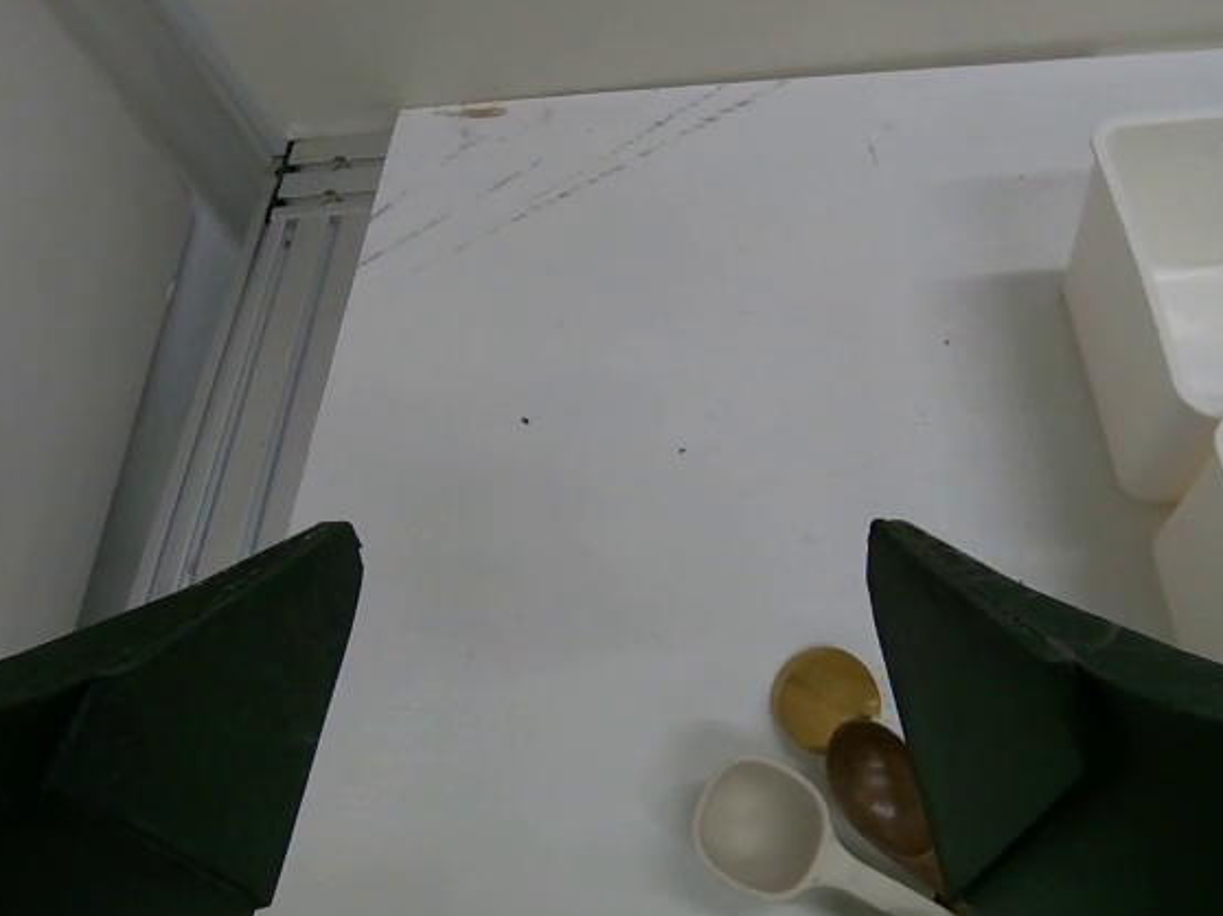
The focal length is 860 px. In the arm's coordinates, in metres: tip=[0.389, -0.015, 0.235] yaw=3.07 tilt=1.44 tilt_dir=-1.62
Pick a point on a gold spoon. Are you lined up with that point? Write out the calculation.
Gold spoon: pixel (825, 687)
Spot straight below the gripper: (701, 776)
Error right in the picture ≈ 0.052 m
Error up in the picture ≈ 0.032 m
Picture right, in the arm's axes = (cos(yaw), sin(yaw)) = (cos(3.07), sin(3.07)) = (-0.997, 0.072)
Picture up, in the arm's axes = (-sin(yaw), cos(yaw)) = (-0.072, -0.997)
Move = error right · picture right + error up · picture up = 0.052 · (-0.997, 0.072) + 0.032 · (-0.072, -0.997) = (-0.054, -0.028) m
New position = tip + move = (0.389, -0.015) + (-0.054, -0.028) = (0.335, -0.043) m
Distance to move = √((-0.054)² + (-0.028)²) = 0.061 m
Lined up (within 0.02 m)? 0.061 ≥ 0.02, so no
